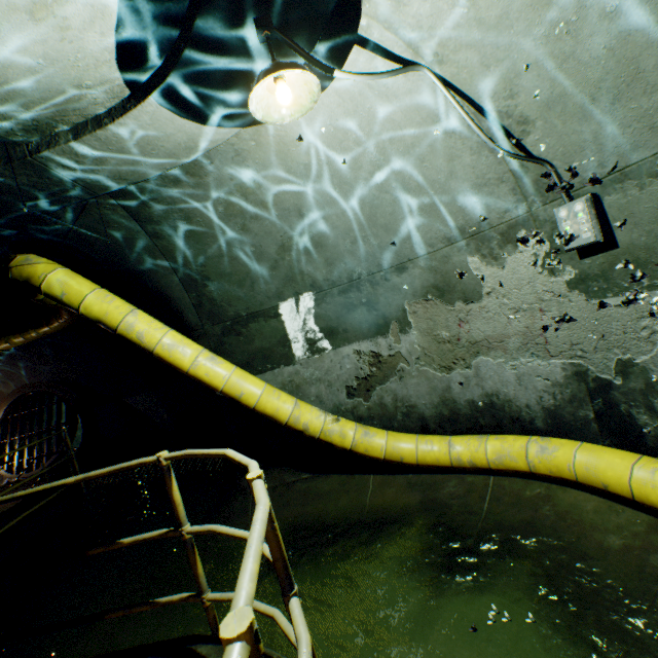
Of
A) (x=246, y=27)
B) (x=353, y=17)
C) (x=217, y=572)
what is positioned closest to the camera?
(x=246, y=27)

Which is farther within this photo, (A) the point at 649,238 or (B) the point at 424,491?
(B) the point at 424,491

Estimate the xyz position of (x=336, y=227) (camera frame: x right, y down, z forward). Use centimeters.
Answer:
(10, -136, 443)

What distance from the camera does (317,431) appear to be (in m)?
4.50

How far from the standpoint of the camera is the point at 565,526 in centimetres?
313

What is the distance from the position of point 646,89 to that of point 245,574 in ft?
11.1

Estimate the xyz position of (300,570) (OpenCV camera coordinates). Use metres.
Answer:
(-0.34, 2.89, 3.95)

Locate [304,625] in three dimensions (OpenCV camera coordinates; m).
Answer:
(-0.09, 1.08, 1.19)

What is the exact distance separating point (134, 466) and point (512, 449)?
374 cm

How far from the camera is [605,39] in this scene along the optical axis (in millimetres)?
2084

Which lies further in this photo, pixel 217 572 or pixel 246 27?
pixel 217 572

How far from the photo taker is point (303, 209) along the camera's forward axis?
4.29m

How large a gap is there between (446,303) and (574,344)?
1423 millimetres

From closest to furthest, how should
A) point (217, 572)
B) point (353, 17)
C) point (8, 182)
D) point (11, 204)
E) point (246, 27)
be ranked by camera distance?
point (246, 27) → point (353, 17) → point (8, 182) → point (11, 204) → point (217, 572)

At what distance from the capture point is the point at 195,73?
2.37 meters

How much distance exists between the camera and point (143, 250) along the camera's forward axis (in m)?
4.50

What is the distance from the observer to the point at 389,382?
16.2ft

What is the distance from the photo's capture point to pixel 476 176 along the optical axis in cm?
332

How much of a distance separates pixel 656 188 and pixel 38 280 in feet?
19.7

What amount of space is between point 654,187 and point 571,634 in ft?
10.8

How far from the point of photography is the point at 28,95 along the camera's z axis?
2096 millimetres

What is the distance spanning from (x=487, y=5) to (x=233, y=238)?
138 inches

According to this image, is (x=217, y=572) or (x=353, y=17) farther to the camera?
(x=217, y=572)
